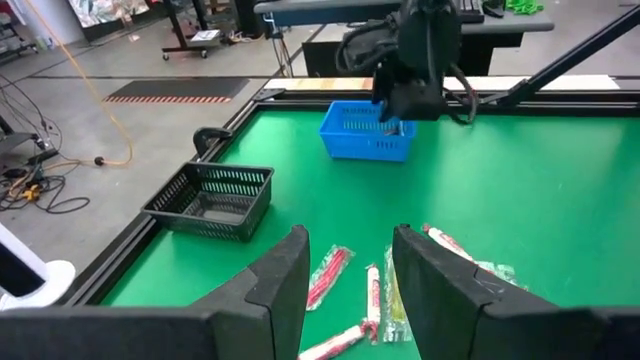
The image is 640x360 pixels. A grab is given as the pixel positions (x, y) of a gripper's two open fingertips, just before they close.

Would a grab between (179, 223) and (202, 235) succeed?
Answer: No

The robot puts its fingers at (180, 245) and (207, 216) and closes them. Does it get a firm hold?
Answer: Yes

